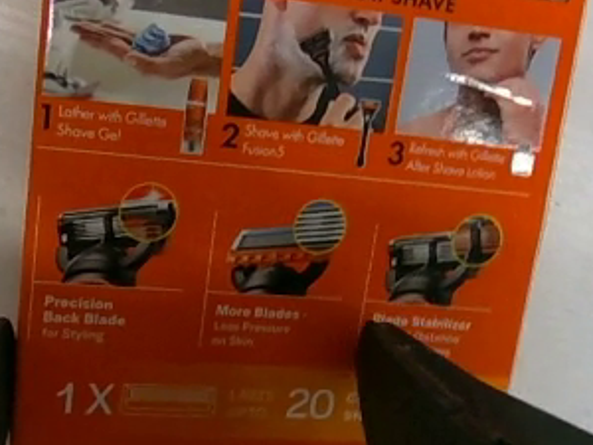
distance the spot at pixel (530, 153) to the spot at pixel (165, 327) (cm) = 7.4
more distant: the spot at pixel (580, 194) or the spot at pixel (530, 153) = spot at pixel (580, 194)
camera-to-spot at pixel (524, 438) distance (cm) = 9.1
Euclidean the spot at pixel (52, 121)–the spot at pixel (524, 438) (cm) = 8.3
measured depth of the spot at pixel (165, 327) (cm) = 13.5
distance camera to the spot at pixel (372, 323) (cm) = 14.1
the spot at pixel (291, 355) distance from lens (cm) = 14.2
